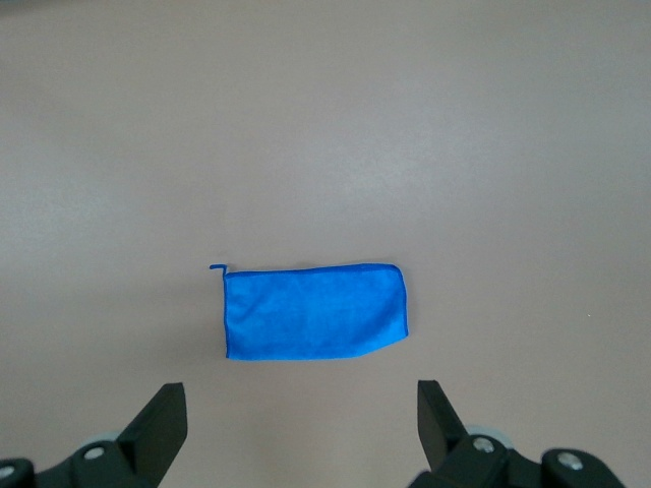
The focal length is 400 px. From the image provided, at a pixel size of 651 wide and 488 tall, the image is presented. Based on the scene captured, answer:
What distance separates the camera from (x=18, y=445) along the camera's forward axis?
2.212ft

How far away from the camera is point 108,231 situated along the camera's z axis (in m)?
0.65

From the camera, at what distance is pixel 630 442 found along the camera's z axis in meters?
0.66

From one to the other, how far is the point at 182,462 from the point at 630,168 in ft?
2.92

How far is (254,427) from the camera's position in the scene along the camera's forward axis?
2.199ft

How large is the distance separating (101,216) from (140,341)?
0.718 feet

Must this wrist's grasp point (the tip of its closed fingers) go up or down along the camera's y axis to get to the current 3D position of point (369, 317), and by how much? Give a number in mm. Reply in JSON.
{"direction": "down", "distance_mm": 58}

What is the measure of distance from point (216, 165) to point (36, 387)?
0.49m

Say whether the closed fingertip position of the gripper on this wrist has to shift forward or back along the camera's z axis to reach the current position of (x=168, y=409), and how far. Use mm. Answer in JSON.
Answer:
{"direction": "back", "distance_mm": 30}

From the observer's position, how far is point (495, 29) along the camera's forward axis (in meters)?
0.61

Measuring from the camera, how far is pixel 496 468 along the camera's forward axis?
96 millimetres

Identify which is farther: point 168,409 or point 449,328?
point 449,328

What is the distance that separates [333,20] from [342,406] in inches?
24.78

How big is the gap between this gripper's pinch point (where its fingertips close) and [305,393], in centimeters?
53.5

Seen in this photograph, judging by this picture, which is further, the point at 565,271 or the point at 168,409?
the point at 565,271

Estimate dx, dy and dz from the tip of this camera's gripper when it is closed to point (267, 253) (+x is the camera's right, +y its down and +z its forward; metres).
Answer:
(-0.089, -0.047, 0.481)

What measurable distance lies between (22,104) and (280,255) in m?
0.49

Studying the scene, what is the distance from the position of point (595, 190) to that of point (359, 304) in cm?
42.1

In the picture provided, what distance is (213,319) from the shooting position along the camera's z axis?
0.66 metres

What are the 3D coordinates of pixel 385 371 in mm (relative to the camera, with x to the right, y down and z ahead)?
(95, 210, 656)

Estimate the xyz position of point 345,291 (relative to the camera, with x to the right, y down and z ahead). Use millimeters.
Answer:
(28, 74, 642)

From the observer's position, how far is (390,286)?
0.64m

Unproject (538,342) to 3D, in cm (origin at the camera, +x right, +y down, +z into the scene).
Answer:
(34.8, 16.0, 64.7)

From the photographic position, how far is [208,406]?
0.67 m
